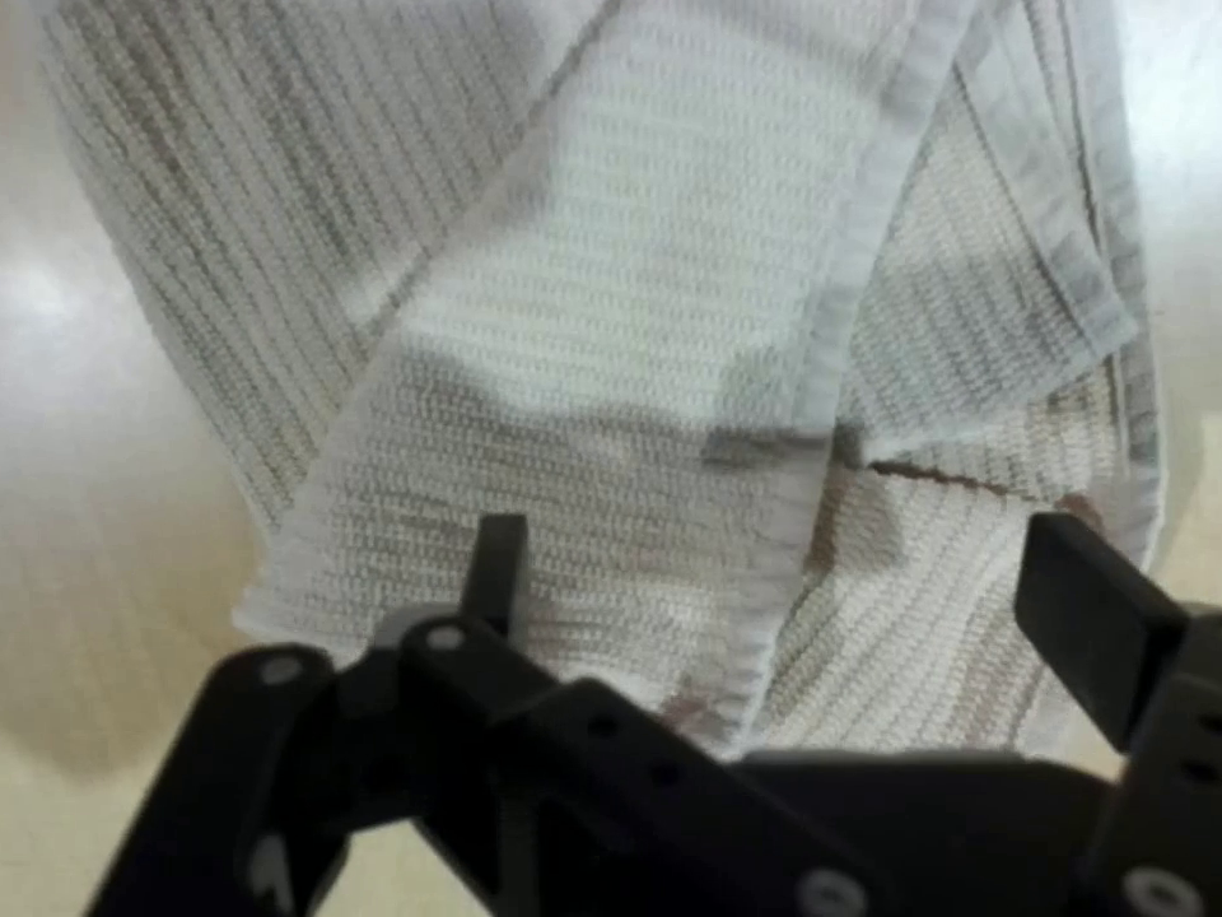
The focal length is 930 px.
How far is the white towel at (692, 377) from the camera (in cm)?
22.6
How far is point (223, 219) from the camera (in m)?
0.22
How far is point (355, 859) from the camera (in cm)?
28.9
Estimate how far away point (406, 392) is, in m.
0.23
